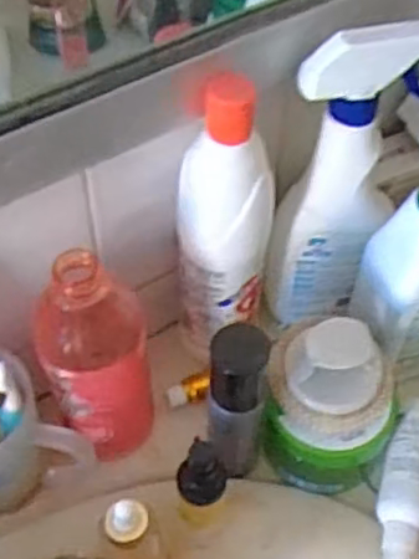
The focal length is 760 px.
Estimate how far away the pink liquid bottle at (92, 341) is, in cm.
47.1
